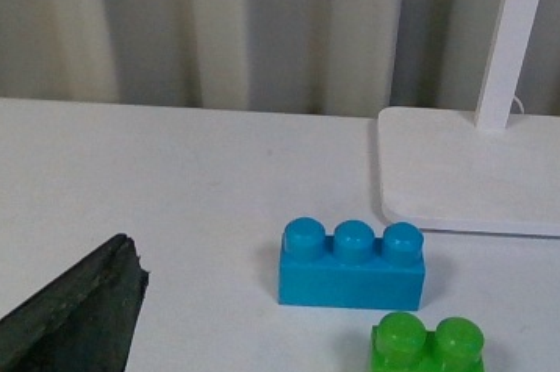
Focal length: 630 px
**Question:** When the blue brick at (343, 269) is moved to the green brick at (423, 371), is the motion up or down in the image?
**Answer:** down

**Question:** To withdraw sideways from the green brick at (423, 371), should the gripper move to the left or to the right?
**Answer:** left

